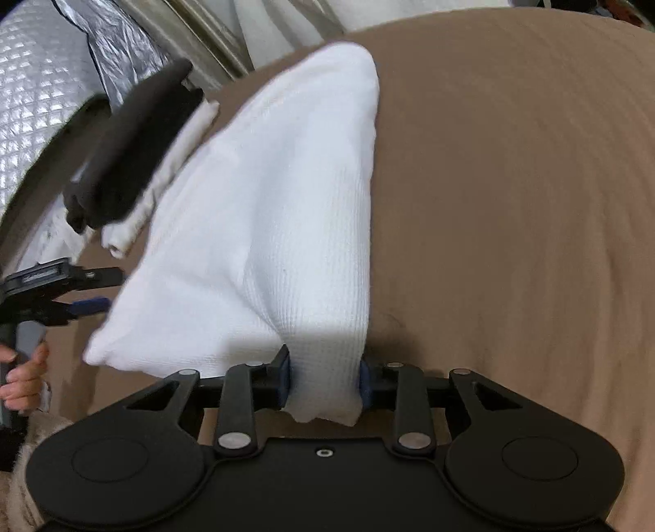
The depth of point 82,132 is 82.1 cm.
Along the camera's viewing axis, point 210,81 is 104.7 cm out.
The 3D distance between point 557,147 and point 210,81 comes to 136.2 cm.
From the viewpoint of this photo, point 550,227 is 13.4 cm away.
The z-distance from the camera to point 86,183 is 37.0 cm.
